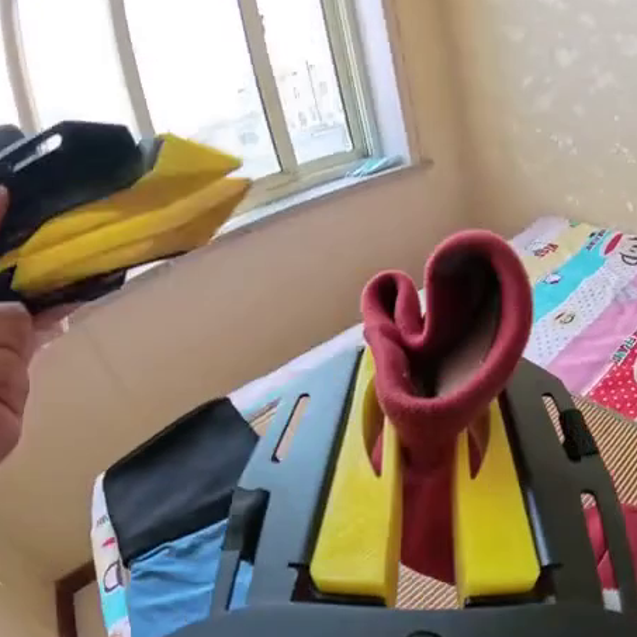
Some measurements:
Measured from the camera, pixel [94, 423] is 119.5 cm away.
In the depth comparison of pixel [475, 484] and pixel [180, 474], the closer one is pixel [475, 484].
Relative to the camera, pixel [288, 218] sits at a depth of 127.5 cm.
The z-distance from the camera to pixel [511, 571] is 5.1 cm.
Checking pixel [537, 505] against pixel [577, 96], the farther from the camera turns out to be pixel [577, 96].
